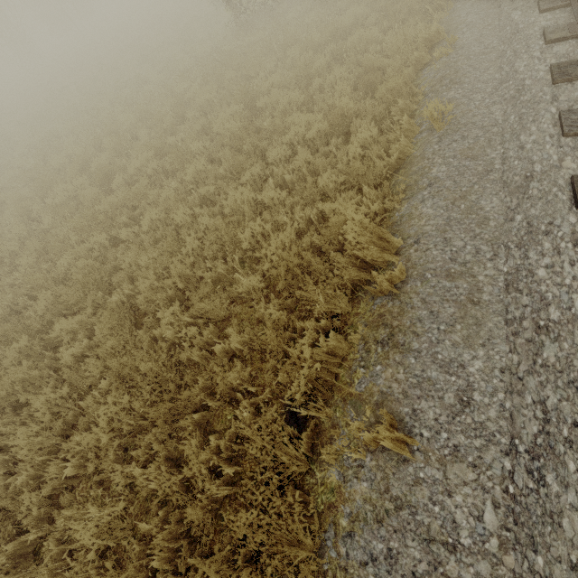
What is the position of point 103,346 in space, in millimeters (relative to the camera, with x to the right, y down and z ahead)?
(-2601, 804, 4051)

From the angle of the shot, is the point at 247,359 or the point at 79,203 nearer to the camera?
the point at 247,359

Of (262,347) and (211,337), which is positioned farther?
(211,337)

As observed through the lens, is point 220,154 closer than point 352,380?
No

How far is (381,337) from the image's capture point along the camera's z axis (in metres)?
3.11

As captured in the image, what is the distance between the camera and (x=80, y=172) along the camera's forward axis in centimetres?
943

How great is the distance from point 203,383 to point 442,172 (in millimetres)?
4279

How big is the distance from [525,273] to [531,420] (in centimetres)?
137

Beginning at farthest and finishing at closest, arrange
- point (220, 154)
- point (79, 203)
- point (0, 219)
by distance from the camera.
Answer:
point (0, 219) > point (79, 203) > point (220, 154)

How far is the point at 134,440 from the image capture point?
12.6 ft

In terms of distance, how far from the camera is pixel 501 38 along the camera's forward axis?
17.4 feet

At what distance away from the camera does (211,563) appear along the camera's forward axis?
2.52m

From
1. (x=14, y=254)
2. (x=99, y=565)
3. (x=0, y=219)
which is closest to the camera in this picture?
(x=99, y=565)

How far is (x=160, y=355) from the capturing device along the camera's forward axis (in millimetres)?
3885

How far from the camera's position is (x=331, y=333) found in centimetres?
339

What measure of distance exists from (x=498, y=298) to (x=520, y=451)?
1339 mm

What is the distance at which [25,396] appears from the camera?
4.02m

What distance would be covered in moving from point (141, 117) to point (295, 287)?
10.2 metres

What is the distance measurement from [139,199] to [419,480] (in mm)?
7449

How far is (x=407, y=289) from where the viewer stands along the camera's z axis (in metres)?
3.24

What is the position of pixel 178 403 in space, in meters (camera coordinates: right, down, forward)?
(-1.26, 1.30, 3.30)
